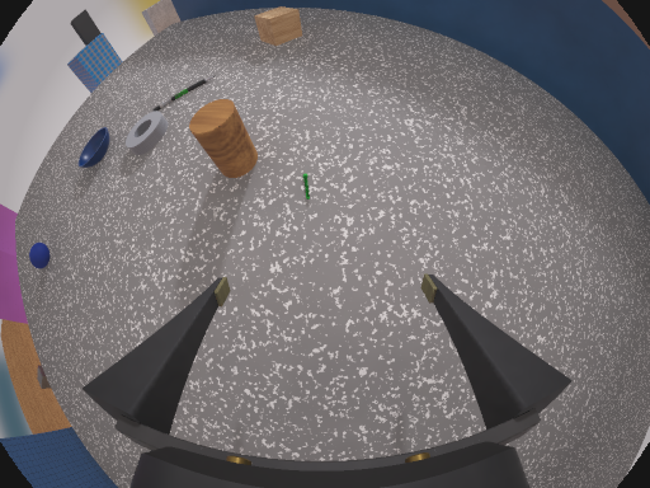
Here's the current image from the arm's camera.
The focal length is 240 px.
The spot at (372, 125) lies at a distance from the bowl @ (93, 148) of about 460 millimeters.
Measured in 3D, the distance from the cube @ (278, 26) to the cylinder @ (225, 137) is 278 millimeters.
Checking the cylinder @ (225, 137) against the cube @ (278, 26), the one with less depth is the cylinder.
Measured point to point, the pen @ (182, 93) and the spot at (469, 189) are 397 millimeters apart.
